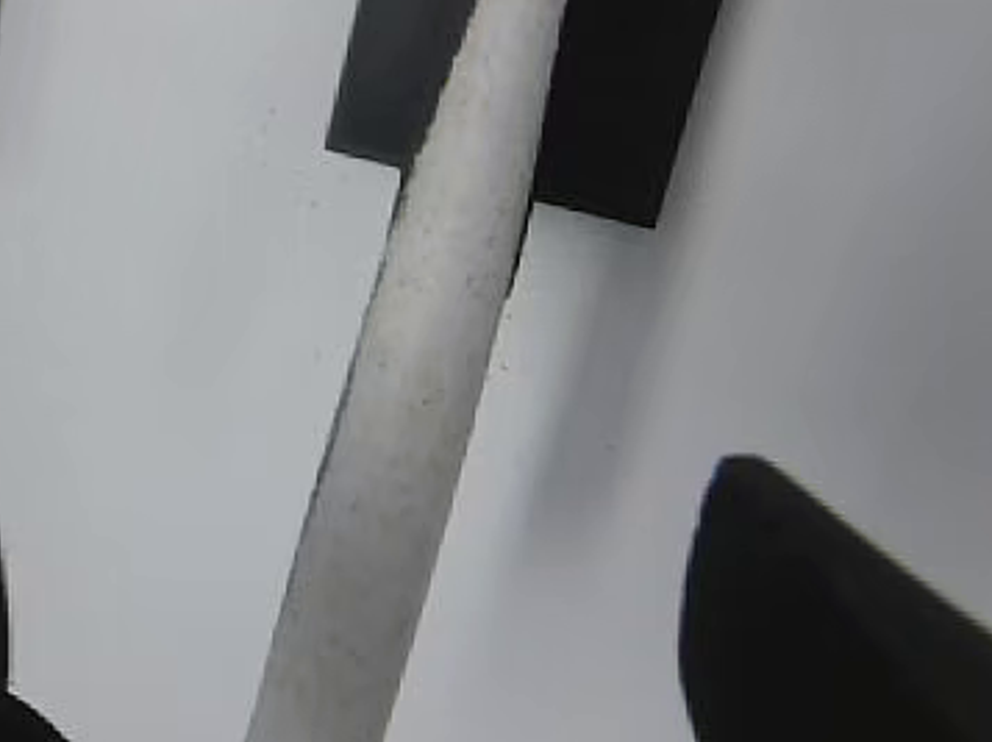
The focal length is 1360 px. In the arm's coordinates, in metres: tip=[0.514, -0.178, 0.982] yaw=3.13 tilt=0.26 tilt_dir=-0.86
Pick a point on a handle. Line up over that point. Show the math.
Handle: pixel (409, 376)
Where the gripper would land: (418, 387)
Gap right in the image ≈ -0.001 m
Gap up in the image ≈ 0.002 m
Image right, in the arm's axes = (cos(yaw), sin(yaw)) = (cos(3.13), sin(3.13)) = (-1.000, 0.012)
Image up, in the arm's axes = (-sin(yaw), cos(yaw)) = (-0.012, -1.000)
Move = gap right × image right + gap up × image up = -0.001 × (-1.000, 0.012) + 0.002 × (-0.012, -1.000) = (0.001, -0.002) m
Goal = tip + move = (0.514, -0.178) + (0.001, -0.002) = (0.515, -0.180) m
Distance to move = √(0.001² + (-0.002)²) = 0.002 m
Lined up already (within 0.02 m)? 0.002 < 0.02, so yes
